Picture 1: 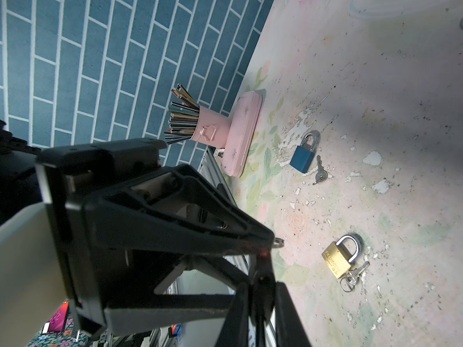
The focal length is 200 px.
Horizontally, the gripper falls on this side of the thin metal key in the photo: left
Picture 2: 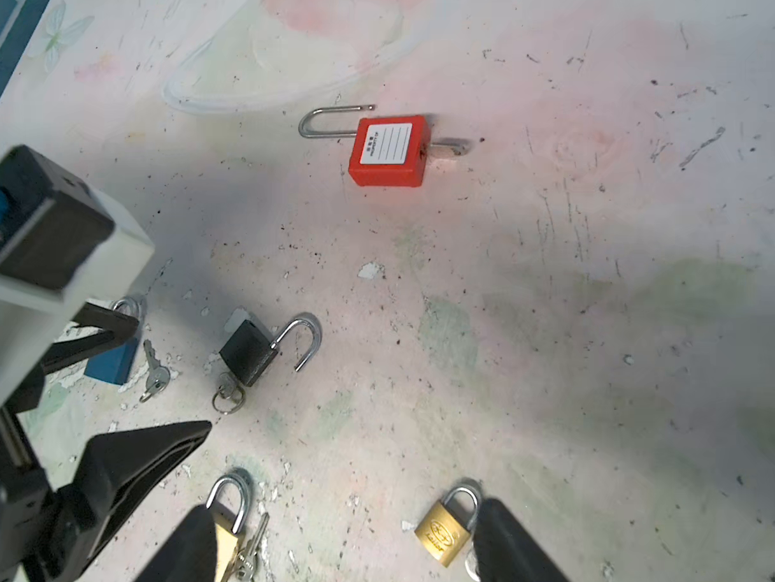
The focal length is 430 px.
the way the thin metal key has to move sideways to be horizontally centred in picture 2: right.
